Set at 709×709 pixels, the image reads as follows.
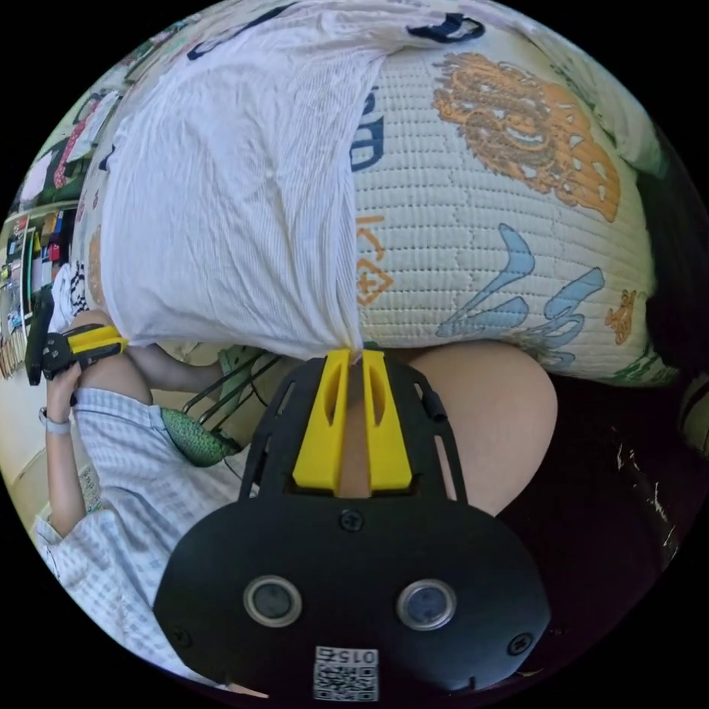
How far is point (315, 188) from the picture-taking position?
0.115 meters

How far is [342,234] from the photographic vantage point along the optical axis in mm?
124

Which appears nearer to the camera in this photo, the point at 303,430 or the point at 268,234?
the point at 303,430

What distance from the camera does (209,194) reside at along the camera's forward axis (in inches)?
4.99

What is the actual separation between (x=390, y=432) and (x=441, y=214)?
12.7 cm

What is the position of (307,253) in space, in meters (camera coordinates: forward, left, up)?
(0.132, 0.032, 0.068)

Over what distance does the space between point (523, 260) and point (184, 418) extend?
0.434m

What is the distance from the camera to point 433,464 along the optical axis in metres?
0.061

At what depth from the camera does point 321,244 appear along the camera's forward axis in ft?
0.419

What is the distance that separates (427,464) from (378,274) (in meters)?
0.115

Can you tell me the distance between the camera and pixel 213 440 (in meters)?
0.258

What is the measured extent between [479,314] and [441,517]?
0.425 ft

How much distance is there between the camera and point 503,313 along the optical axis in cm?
12.4

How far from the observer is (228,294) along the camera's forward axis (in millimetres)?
166

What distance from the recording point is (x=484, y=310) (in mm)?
128

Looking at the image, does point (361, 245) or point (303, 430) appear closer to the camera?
point (303, 430)

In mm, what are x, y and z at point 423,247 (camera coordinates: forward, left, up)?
(119, -43, 67)

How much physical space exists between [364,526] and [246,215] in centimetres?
19.2

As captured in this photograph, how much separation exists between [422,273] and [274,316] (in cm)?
11.8

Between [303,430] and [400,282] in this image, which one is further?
[400,282]

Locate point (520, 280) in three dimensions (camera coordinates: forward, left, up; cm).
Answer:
(11.0, -10.9, 4.9)
